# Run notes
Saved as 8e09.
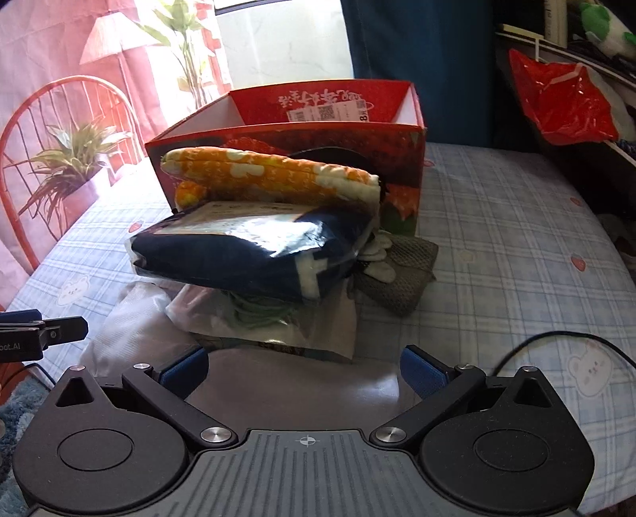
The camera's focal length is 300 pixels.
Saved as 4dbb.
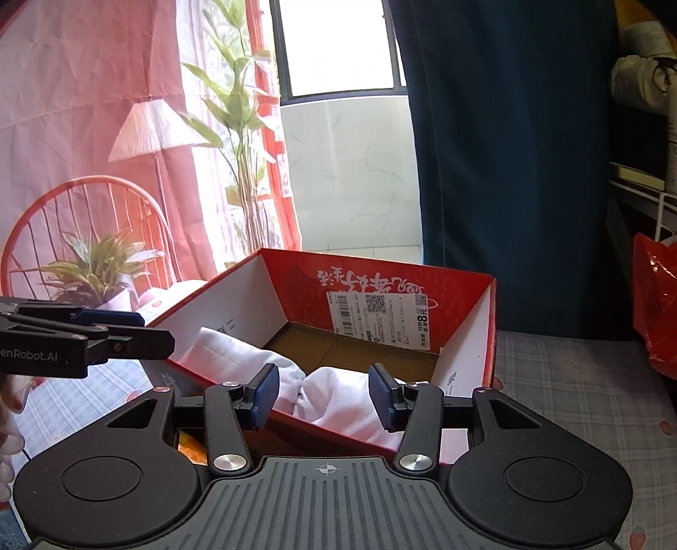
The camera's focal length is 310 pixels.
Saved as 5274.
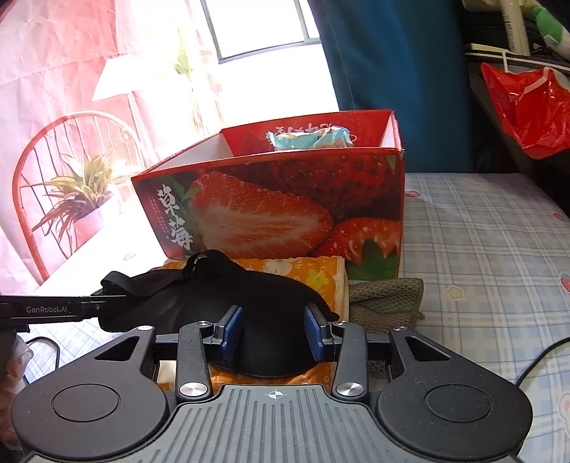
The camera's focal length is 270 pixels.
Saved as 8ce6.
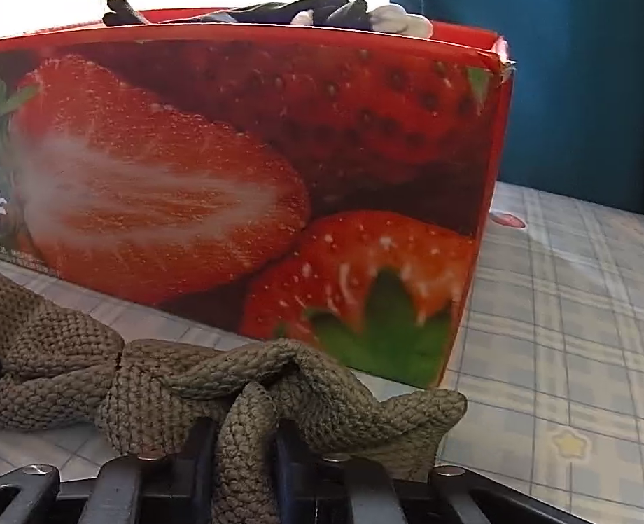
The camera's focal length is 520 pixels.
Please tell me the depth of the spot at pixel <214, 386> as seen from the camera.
Depth: 5.7 inches.
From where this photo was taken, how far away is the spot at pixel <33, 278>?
9.9 inches, roughly.
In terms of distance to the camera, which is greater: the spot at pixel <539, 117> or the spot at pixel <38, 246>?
Farther: the spot at pixel <539, 117>
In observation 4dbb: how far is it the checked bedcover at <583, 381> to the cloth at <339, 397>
Best guess: 12.8 inches.
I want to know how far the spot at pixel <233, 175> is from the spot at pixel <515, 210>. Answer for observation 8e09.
Roughly 13.8 inches.
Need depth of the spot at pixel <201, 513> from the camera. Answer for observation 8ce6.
It's 3.4 inches away.
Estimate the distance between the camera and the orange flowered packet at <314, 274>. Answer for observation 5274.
The depth is 8.3 inches.
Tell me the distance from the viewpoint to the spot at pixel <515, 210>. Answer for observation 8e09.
12.3 inches, roughly.
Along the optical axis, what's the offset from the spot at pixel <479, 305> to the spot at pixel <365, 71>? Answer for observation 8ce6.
Something like -4.2 inches.
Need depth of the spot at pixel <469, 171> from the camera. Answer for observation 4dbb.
I'd say 14.2 inches.
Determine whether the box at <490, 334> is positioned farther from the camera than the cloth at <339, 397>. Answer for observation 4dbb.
No.
